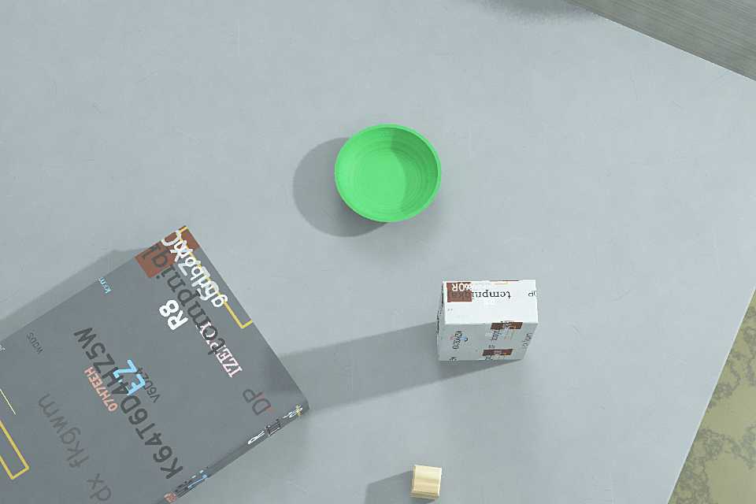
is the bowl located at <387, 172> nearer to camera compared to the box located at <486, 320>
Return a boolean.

false

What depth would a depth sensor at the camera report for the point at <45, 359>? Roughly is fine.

roughly 94 centimeters

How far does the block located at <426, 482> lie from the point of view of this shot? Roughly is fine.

roughly 92 centimeters

